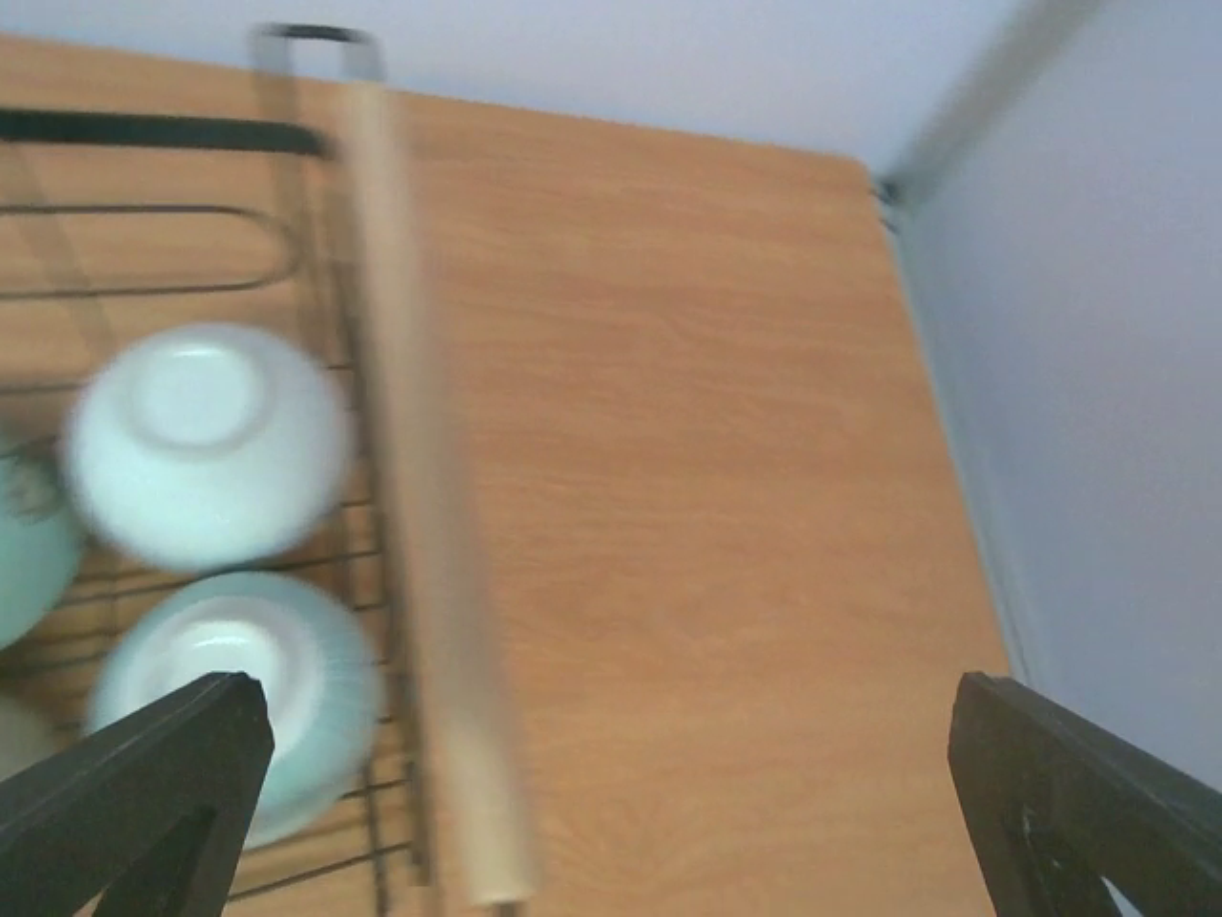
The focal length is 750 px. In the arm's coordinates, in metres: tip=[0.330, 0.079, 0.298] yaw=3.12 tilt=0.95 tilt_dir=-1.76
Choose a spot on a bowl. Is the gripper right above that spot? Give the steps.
Bowl: at (210, 440)
Where the gripper would land: (467, 806)
Gap right in the image: about -0.123 m
Gap up in the image: about 0.131 m
Image right, in the arm's axes = (cos(yaw), sin(yaw)) = (cos(3.12), sin(3.12)) = (-1.000, 0.022)
Image up, in the arm's axes = (-sin(yaw), cos(yaw)) = (-0.022, -1.000)
Move = gap right * image right + gap up * image up = -0.123 * (-1.000, 0.022) + 0.131 * (-0.022, -1.000) = (0.120, -0.134) m
New position = tip + move = (0.330, 0.079) + (0.120, -0.134) = (0.450, -0.055) m
Distance to move = sqrt(0.120^2 + (-0.134)^2) = 0.180 m
Lined up (within 0.02 m)? 0.180 >= 0.02, so no
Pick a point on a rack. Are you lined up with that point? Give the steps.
Rack: at (100, 276)
Where the gripper would land: (467, 806)
Gap right in the image: about -0.227 m
Gap up in the image: about 0.261 m
Image right, in the arm's axes = (cos(yaw), sin(yaw)) = (cos(3.12), sin(3.12)) = (-1.000, 0.022)
Image up, in the arm's axes = (-sin(yaw), cos(yaw)) = (-0.022, -1.000)
Move = gap right * image right + gap up * image up = -0.227 * (-1.000, 0.022) + 0.261 * (-0.022, -1.000) = (0.221, -0.266) m
New position = tip + move = (0.330, 0.079) + (0.221, -0.266) = (0.551, -0.187) m
Distance to move = sqrt(0.221^2 + (-0.266)^2) = 0.346 m
Lined up (within 0.02 m)? 0.346 >= 0.02, so no
